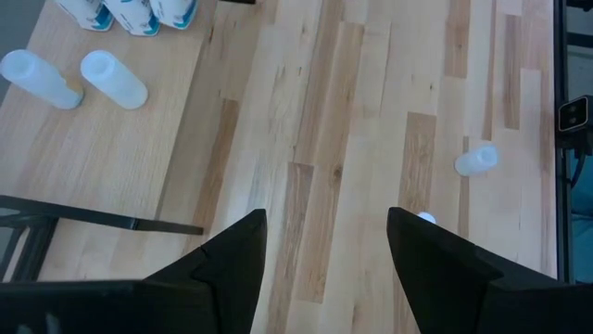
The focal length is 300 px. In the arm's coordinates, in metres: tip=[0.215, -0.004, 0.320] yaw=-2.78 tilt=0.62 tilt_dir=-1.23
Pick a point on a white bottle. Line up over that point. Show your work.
White bottle: pixel (28, 70)
Going straight down, the gripper lands at: (304, 246)
Offset right in the picture ≈ -0.250 m
Offset up in the picture ≈ 0.145 m
Picture right, in the arm's axes = (cos(yaw), sin(yaw)) = (cos(-2.78), sin(-2.78)) = (-0.935, -0.354)
Picture up, in the arm's axes = (-sin(yaw), cos(yaw)) = (0.354, -0.935)
Move = offset right × picture right + offset up × picture up = -0.250 × (-0.935, -0.354) + 0.145 × (0.354, -0.935) = (0.285, -0.047) m
New position = tip + move = (0.215, -0.004) + (0.285, -0.047) = (0.500, -0.051) m
Distance to move = √(0.285² + (-0.047)²) = 0.289 m
Lined up already (within 0.02 m)? 0.289 ≥ 0.02, so no
